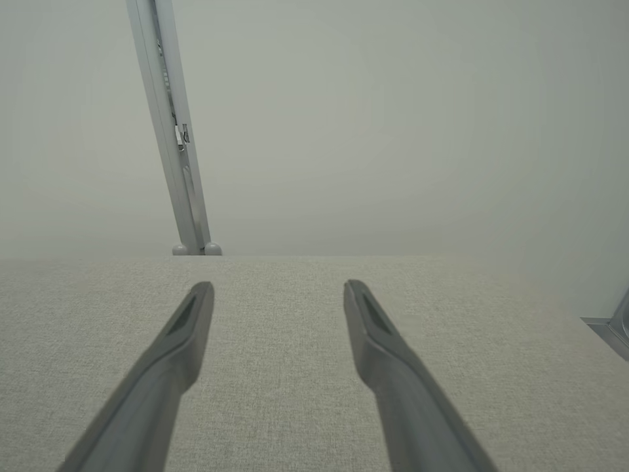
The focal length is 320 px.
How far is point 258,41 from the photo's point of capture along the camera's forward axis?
563mm

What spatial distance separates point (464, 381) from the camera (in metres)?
0.256

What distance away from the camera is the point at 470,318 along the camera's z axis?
0.329 m

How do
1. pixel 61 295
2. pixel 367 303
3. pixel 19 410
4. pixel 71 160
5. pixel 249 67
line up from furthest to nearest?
1. pixel 71 160
2. pixel 249 67
3. pixel 61 295
4. pixel 19 410
5. pixel 367 303

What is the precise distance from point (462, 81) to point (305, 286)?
0.462m

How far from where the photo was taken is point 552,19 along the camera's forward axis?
55.1 cm

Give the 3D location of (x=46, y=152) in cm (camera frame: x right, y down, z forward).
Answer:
(-55.9, -17.8, 62.2)

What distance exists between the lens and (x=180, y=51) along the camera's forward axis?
1.858 feet

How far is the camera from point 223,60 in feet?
1.887

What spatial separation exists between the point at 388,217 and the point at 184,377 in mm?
662

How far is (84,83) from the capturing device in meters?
0.571

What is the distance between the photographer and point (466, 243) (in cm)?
72.6

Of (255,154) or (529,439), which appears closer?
(529,439)

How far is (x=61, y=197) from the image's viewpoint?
668 millimetres

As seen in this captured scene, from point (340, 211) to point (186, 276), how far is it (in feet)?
1.291

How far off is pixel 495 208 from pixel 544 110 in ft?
0.598

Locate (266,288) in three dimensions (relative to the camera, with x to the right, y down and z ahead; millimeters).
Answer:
(-54, 60, 361)

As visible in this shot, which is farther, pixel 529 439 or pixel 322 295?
pixel 322 295

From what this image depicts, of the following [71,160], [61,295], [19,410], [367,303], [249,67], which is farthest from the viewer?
[71,160]

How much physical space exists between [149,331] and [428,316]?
0.884 feet

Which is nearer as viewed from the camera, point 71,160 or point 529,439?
point 529,439

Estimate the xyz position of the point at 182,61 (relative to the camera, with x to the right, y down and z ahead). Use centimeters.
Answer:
(-23.5, -31.0, 57.4)

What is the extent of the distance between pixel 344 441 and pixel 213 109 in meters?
0.588
